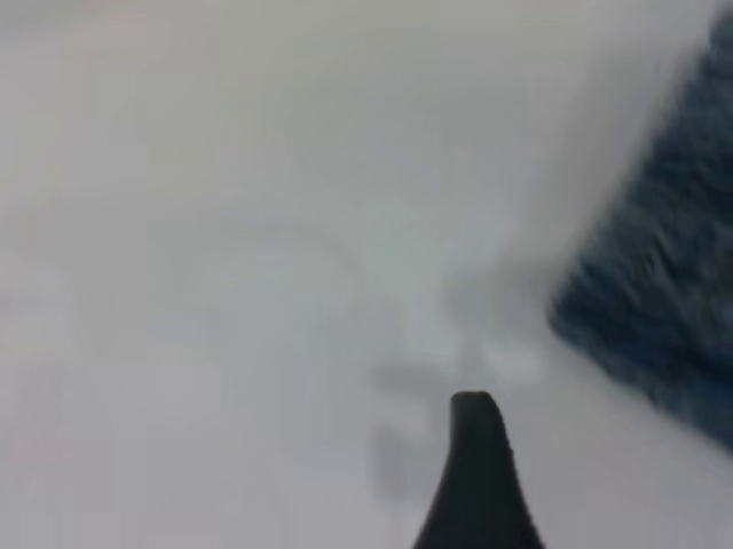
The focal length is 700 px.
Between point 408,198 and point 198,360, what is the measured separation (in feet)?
0.36

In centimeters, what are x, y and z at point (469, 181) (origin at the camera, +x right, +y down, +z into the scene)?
(3.9, -4.2, 28.7)

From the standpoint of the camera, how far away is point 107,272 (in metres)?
0.30

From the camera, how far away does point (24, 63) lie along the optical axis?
34.0cm

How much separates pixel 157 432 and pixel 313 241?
9.9 centimetres

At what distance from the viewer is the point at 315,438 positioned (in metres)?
0.27

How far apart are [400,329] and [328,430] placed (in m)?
0.05

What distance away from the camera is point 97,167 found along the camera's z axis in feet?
1.04

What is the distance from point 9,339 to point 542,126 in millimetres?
241

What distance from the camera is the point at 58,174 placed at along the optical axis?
1.047 ft

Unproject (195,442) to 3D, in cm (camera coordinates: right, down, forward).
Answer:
(-7.1, 6.3, 28.0)

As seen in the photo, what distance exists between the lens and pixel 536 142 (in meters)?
0.29

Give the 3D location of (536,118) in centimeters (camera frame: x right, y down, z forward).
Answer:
(6.6, -6.8, 28.9)

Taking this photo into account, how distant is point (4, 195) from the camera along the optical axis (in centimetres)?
32.1

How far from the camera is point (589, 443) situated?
256 millimetres

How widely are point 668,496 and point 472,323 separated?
9.1 cm

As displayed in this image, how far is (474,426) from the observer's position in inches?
4.34

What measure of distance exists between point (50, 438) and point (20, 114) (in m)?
0.15
